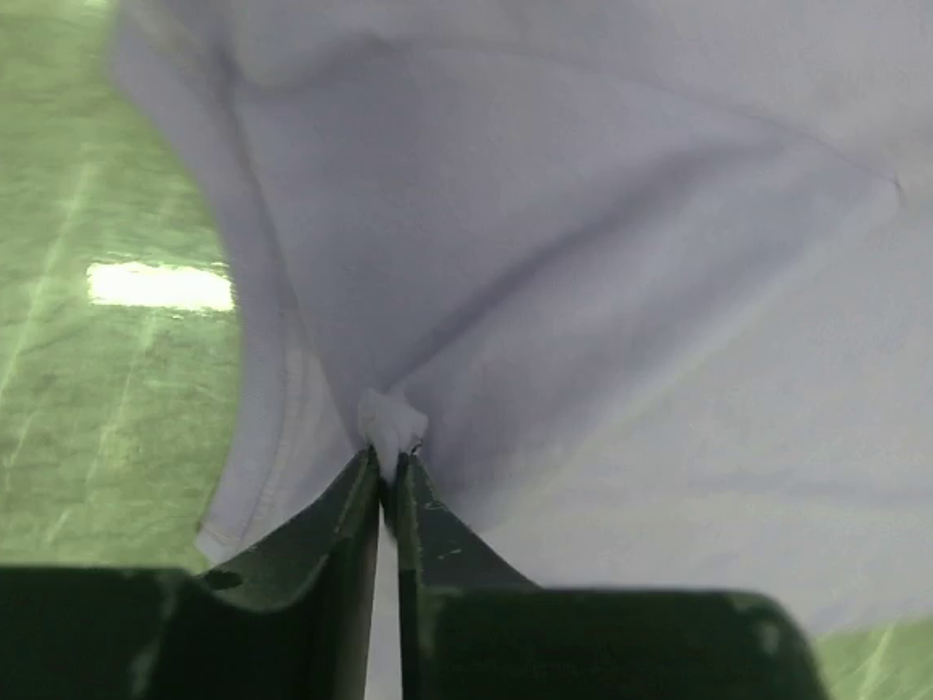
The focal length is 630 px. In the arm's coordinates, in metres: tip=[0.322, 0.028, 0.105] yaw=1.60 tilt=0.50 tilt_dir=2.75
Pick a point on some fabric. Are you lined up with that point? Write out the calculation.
Fabric: pixel (615, 234)
Spot straight below the gripper: (344, 334)
Gap right in the image ≈ 0.101 m
Gap up in the image ≈ 0.034 m
Image right, in the arm's axes = (cos(yaw), sin(yaw)) = (cos(1.60), sin(1.60)) = (-0.029, 1.000)
Image up, in the arm's axes = (-sin(yaw), cos(yaw)) = (-1.000, -0.029)
Move = gap right × image right + gap up × image up = 0.101 × (-0.029, 1.000) + 0.034 × (-1.000, -0.029) = (-0.037, 0.100) m
New position = tip + move = (0.322, 0.028) + (-0.037, 0.100) = (0.285, 0.128) m
Length of the move = √((-0.037)² + 0.100²) = 0.107 m
Lined up (within 0.02 m)? 0.107 ≥ 0.02, so no
